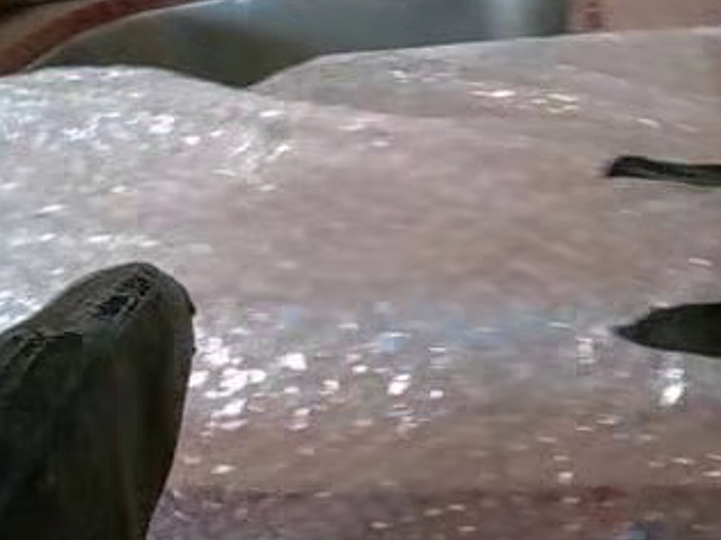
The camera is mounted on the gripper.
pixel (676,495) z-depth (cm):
26.0
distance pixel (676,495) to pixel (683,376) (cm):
4.4
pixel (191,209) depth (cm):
30.6
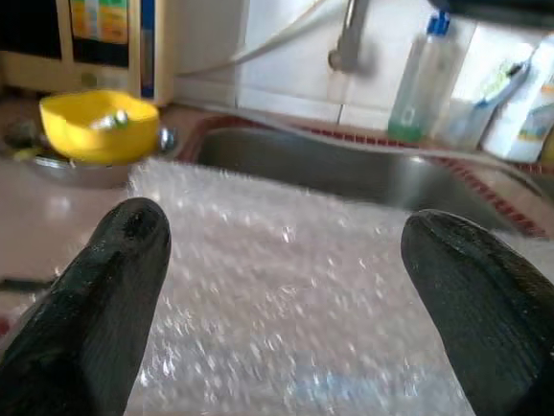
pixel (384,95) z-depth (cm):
71.8
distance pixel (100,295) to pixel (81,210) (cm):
29.5
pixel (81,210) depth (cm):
32.5
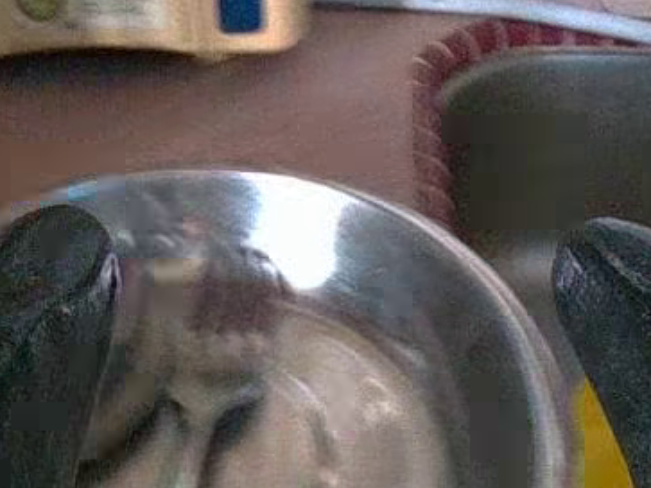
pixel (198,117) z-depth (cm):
29.2
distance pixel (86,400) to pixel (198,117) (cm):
21.8
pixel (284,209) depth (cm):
18.9
